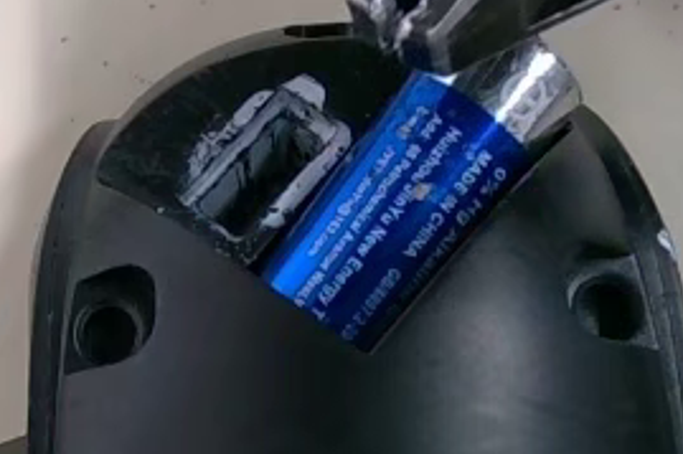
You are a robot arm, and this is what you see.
Give me the width of the battery near (460,138), please. Give it in mm. Just the number. 13
what length is the battery near (460,138)
Give it in mm. Just the number. 31
From where this photo was taken, how far away is the battery near (460,138)? Give it in mm. Just the number. 85
